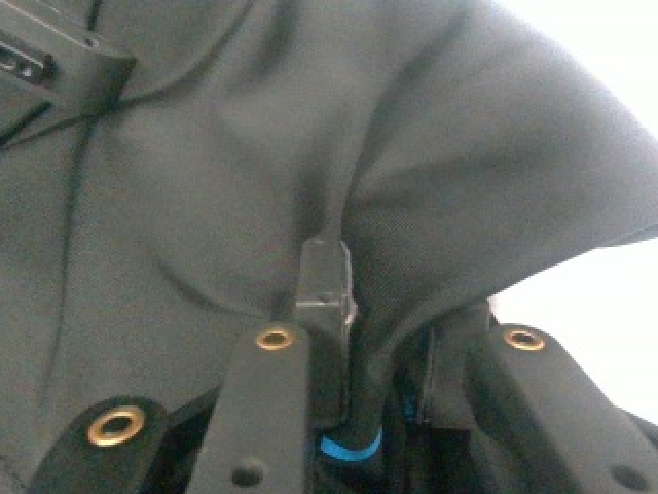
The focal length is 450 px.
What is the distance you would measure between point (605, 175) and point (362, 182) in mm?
50

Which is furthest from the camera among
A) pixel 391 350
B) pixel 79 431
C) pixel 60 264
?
pixel 60 264

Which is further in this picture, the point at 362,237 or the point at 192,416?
the point at 362,237

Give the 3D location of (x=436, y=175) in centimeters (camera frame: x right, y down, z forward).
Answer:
(2.4, -1.6, 9.8)

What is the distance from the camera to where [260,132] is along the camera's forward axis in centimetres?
11.9

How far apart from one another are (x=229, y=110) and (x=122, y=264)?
53 mm

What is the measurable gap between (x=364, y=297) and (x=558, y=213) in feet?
0.140

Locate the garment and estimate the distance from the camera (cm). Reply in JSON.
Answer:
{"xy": [202, 206], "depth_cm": 12.0}

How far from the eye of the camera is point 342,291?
8.0 cm

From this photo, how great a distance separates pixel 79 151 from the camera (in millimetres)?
144

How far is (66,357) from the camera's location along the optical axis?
121 millimetres

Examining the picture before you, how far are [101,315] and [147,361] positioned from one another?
21mm

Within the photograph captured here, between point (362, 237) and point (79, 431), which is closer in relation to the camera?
point (79, 431)

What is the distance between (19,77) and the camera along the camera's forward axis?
121mm

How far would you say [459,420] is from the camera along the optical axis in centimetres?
7.4

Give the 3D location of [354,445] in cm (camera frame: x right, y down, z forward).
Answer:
(0.5, 3.5, 7.9)

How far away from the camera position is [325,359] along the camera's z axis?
7.7 cm

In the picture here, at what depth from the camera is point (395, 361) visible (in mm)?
85
